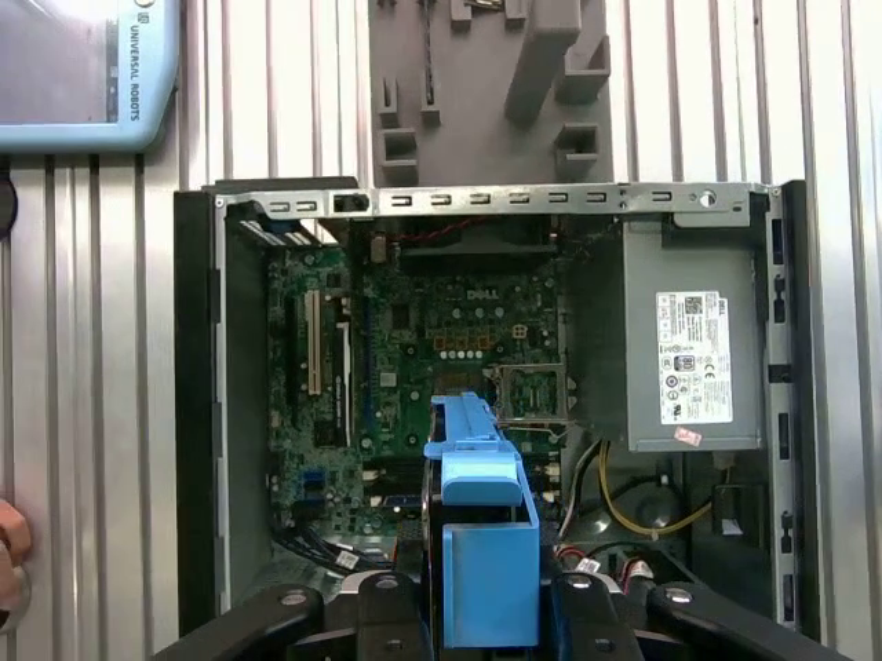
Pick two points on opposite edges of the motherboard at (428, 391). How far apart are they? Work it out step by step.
Actual size ≈ 24.8 cm
Edges: (270, 391), (572, 391)
Apparent size = 572 − 270 = 302 px
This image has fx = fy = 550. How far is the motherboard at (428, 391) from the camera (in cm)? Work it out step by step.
Distance = focal length × actual size / apparent size = 550 × 24.8 / 302 = 45.2 cm
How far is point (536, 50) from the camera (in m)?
0.364
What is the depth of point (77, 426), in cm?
47.6
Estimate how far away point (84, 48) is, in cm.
45.3
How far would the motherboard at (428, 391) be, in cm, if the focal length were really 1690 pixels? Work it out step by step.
Distance = focal length × actual size / apparent size = 1690 × 24.8 / 302 = 138.8 cm
